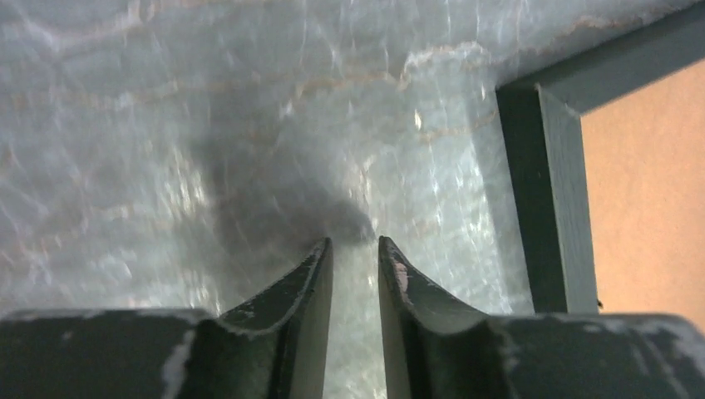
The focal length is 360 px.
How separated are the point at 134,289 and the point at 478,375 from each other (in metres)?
0.14

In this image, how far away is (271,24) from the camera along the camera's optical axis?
0.402 ft

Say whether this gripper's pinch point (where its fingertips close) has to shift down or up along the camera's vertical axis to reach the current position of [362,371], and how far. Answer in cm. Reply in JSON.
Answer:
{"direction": "down", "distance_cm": 6.6}

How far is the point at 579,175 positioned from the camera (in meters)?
0.15

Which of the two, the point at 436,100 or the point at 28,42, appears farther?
the point at 436,100

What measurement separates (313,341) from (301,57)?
0.10m

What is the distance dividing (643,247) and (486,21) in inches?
6.81

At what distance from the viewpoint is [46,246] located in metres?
0.12

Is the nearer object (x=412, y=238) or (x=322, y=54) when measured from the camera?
(x=322, y=54)

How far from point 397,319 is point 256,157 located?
0.267ft

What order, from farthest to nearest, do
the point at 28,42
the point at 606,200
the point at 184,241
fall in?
the point at 606,200
the point at 184,241
the point at 28,42

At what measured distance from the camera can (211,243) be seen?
137 mm

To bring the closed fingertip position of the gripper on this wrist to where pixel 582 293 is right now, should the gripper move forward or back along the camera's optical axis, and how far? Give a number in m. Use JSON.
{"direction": "forward", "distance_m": 0.025}

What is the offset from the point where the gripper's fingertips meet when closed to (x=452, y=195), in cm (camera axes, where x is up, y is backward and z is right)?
(2.1, -1.5, 4.5)

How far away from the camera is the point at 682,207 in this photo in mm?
216

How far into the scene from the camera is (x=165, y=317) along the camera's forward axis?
34 millimetres

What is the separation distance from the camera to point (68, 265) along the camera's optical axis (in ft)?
0.41

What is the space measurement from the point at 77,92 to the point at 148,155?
2.7 centimetres

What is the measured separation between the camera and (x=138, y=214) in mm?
127

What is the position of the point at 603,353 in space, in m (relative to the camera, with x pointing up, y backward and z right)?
(-0.014, -0.032, 0.022)

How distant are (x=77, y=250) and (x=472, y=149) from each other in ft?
0.52

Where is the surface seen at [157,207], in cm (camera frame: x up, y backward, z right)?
(-0.2, -12.8, -7.2)

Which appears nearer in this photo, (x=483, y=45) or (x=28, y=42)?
(x=28, y=42)

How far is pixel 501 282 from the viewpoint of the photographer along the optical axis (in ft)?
0.62

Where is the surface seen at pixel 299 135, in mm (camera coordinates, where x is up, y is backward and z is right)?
(25, -136, -22)

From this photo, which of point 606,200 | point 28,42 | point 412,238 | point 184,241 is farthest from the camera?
point 606,200

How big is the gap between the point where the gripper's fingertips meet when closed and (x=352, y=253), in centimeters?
0.9
